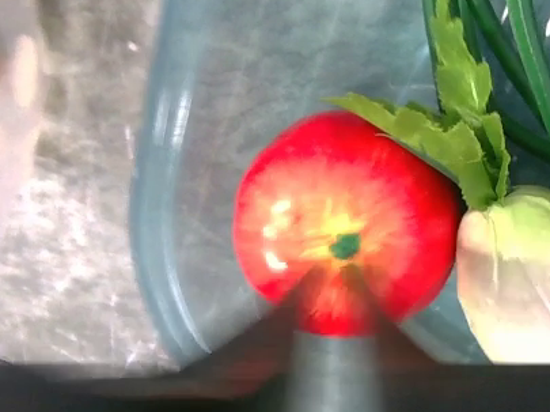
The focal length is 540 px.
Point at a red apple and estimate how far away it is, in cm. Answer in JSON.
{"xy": [334, 196], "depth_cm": 15.6}
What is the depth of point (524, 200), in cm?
15.4
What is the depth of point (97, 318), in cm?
35.4
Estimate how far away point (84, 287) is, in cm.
34.9
